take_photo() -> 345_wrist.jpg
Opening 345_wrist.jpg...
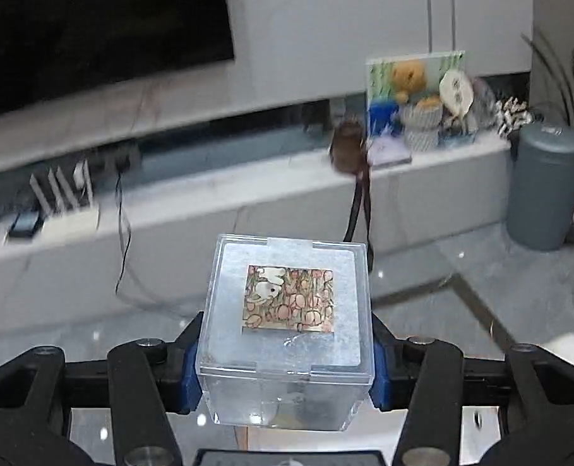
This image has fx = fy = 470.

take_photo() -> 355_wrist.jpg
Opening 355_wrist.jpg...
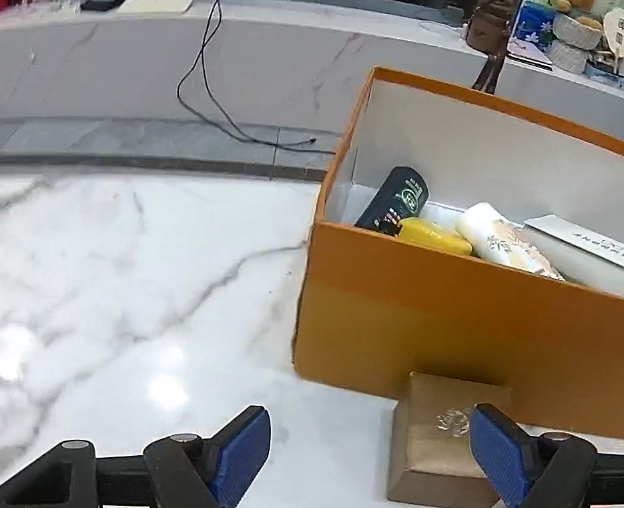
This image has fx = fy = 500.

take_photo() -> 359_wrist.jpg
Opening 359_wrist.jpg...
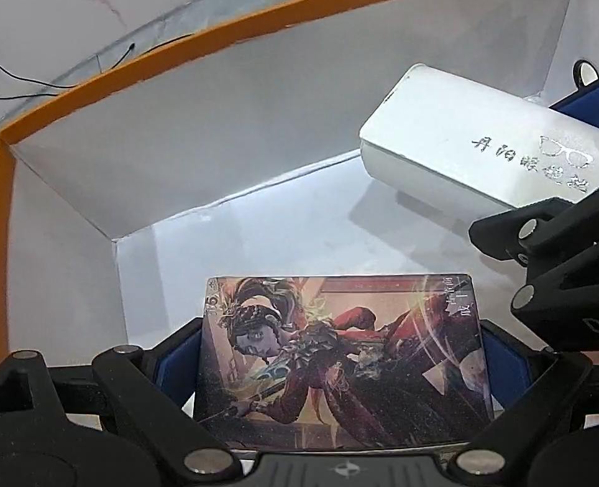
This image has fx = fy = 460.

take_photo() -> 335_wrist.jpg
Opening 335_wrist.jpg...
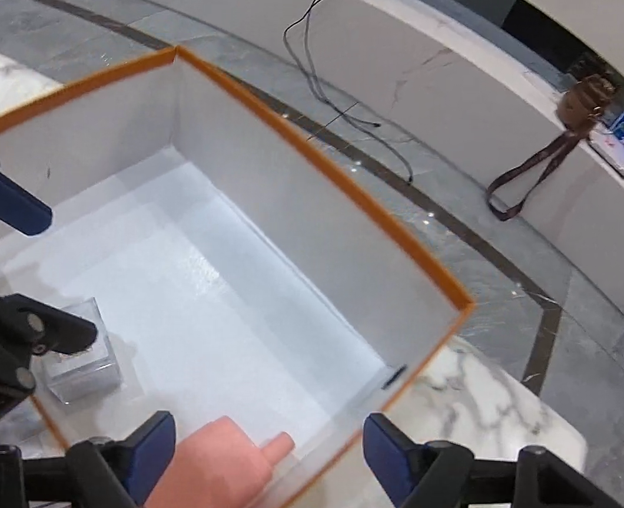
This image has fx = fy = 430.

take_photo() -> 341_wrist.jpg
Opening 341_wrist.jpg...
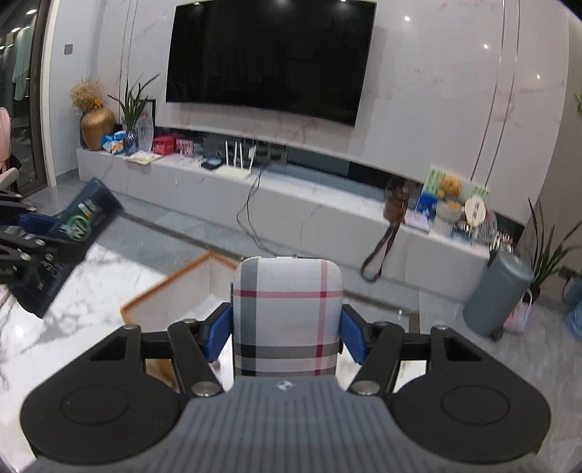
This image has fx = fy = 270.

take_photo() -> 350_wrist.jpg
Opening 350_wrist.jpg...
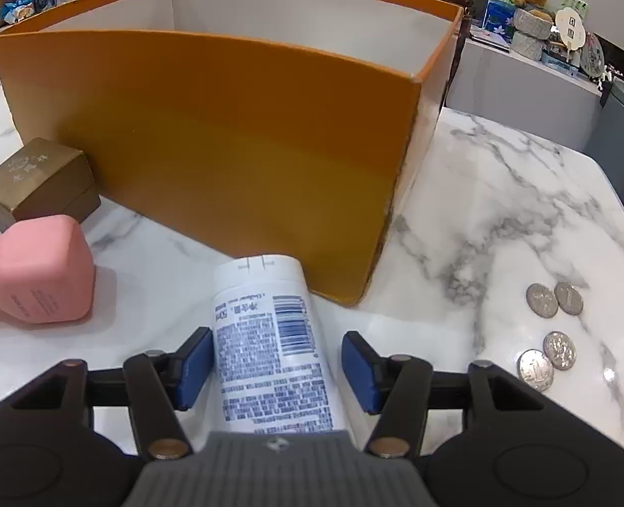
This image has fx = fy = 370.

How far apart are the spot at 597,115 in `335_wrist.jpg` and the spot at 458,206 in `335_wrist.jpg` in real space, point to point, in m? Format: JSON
{"value_m": 0.46}
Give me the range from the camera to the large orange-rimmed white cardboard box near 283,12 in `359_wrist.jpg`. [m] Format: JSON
{"value_m": 0.17}
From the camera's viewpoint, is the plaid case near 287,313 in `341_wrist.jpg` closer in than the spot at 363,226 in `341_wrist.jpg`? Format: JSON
{"value": true}
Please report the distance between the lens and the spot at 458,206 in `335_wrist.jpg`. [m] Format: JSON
{"value_m": 1.10}
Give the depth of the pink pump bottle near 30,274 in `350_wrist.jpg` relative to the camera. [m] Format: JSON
{"value_m": 0.13}
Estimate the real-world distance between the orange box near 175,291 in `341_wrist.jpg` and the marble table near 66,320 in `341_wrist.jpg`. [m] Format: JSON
{"value_m": 0.27}
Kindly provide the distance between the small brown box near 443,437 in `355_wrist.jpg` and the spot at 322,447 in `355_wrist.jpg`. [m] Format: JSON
{"value_m": 0.07}
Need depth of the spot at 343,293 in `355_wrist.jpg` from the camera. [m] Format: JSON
{"value_m": 0.23}
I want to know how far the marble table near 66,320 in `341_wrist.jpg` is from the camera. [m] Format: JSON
{"value_m": 0.41}
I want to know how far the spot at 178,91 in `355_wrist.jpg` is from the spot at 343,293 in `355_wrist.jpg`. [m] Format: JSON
{"value_m": 1.17}
